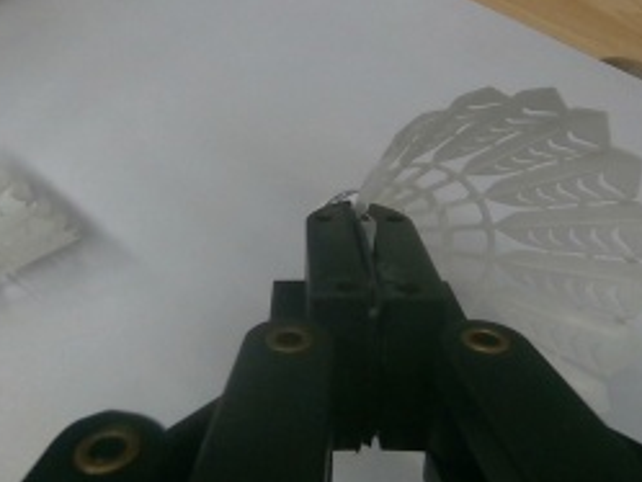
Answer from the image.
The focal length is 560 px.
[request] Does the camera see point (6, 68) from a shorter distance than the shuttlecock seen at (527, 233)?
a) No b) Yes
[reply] a) No
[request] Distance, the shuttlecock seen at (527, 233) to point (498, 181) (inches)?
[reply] 0.7 inches.
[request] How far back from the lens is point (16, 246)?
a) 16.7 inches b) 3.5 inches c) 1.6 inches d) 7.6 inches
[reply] d) 7.6 inches
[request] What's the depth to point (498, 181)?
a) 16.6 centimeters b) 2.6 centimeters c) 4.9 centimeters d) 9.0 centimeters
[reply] a) 16.6 centimeters
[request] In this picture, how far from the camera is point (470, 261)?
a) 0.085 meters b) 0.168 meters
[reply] b) 0.168 meters
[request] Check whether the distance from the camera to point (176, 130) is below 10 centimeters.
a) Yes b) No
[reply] b) No
